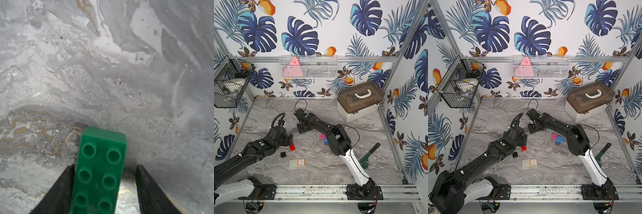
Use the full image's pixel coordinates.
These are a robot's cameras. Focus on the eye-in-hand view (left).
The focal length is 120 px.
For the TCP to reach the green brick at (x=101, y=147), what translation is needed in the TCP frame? 0.4 cm left, 2.9 cm up, 0.4 cm back
